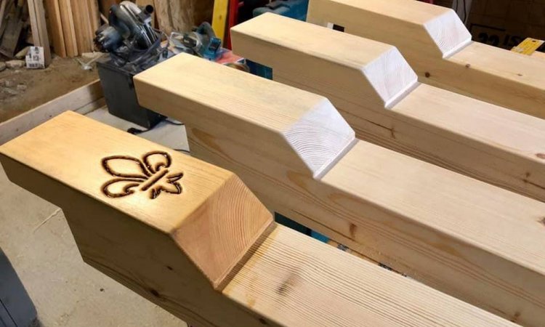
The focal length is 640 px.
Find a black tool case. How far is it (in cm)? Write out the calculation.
Position in the image: (123, 95)
Endpoints: (98, 60), (149, 128)
Apparent span = √((149 - 98)² + (128 - 60)²) = 85 px
Real span ≈ 32.5 cm
Distance from the camera = focal length · real span / apparent span = 640 · 32.5 / 85 = 244.7 cm
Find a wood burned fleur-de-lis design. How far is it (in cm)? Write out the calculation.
Position in the image: (141, 175)
Endpoints: (106, 171), (183, 175)
Apparent span = √((183 - 106)² + (175 - 171)²) = 77 px
Real span ≈ 9.8 cm
Distance from the camera = focal length · real span / apparent span = 640 · 9.8 / 77 = 81.5 cm
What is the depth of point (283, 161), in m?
0.844
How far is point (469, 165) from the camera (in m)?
0.882
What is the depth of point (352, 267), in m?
0.753
